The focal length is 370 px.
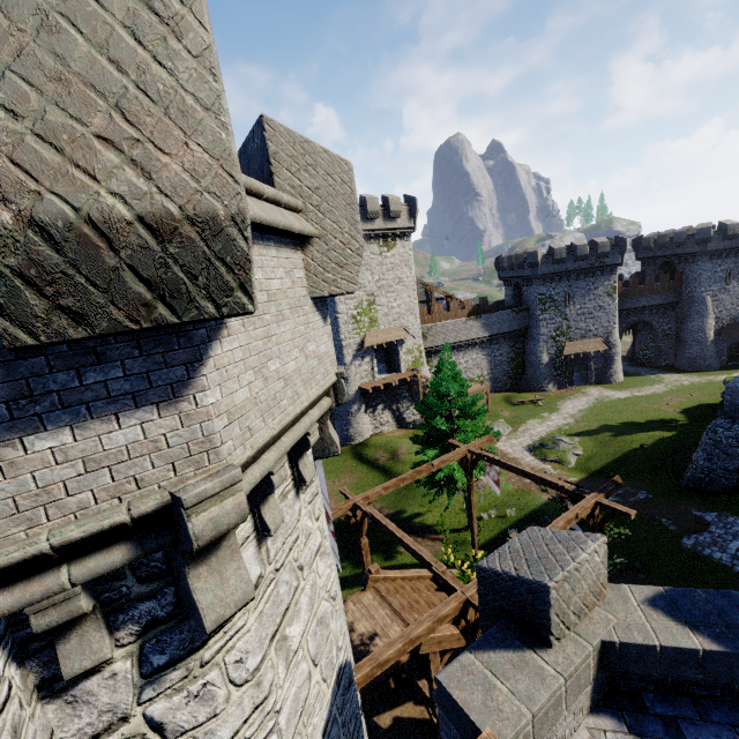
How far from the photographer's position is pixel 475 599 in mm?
9266

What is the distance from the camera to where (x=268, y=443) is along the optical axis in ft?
12.7

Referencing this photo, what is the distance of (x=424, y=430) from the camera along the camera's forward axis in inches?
798

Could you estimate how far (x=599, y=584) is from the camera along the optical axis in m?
5.16

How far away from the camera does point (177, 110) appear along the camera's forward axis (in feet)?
6.61

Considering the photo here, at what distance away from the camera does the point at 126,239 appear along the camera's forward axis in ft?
6.59

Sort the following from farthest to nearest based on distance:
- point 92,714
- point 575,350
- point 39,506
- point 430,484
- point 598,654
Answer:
point 575,350 → point 430,484 → point 598,654 → point 92,714 → point 39,506

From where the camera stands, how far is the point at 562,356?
146ft

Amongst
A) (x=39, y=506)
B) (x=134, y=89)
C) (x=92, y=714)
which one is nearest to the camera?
(x=134, y=89)

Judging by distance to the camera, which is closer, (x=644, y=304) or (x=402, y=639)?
(x=402, y=639)

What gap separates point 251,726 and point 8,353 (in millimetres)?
4505

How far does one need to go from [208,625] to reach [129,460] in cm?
159

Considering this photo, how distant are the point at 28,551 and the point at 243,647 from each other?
101 inches

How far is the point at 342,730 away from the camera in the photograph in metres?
6.27

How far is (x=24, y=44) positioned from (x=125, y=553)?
3061 millimetres

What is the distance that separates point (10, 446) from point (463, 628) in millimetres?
10638

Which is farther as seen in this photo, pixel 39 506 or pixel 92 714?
pixel 92 714

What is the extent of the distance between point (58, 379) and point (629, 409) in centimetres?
4554

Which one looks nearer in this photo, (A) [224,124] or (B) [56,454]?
(A) [224,124]

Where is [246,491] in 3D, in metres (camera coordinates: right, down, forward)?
(-1.17, 1.16, 3.52)

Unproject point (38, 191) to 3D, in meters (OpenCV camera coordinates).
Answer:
(-1.58, -0.85, 1.76)

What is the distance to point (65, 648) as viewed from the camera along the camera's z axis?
2.86 meters

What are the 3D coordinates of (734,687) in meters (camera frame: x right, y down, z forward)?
(4.70, 4.09, 4.75)
